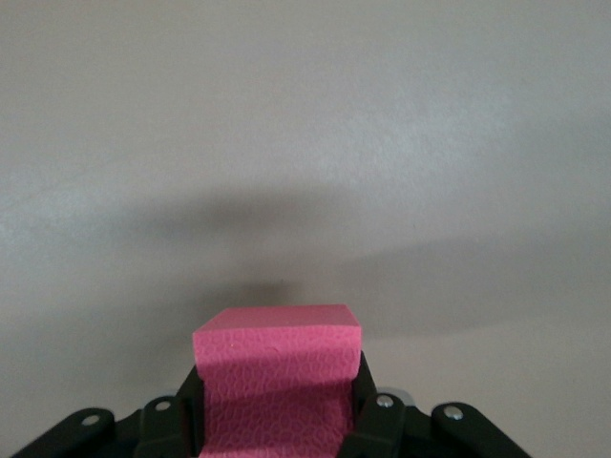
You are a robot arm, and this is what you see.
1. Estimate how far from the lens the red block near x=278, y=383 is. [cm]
12.5 cm
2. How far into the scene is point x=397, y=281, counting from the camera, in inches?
10.6 in
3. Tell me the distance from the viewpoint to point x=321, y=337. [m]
0.125 m
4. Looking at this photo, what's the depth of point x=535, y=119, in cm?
25.0 cm
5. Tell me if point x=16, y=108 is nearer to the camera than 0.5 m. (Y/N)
Y
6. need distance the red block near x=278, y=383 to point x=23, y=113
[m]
0.269 m
